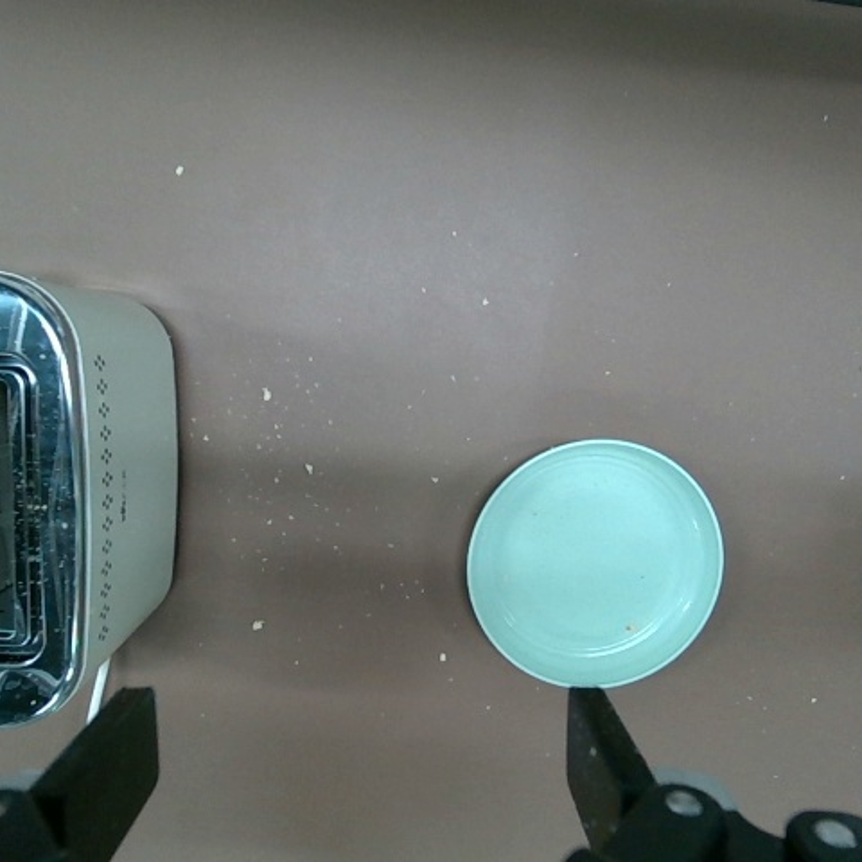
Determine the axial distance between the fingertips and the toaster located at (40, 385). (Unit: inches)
~7.6 in
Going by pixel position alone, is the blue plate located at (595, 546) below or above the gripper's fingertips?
above
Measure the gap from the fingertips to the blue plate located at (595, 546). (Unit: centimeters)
~41.8 cm
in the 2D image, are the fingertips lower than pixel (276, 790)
no
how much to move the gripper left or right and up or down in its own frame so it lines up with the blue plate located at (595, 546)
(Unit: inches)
right: 6.2 in and down: 2.2 in
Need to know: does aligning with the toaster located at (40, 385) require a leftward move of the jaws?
yes
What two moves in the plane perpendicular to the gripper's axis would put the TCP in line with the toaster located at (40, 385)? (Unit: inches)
left: 6.9 in and up: 2.9 in
